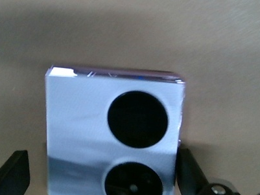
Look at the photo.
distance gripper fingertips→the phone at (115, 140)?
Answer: The phone at (115, 140) is 0.035 m away.
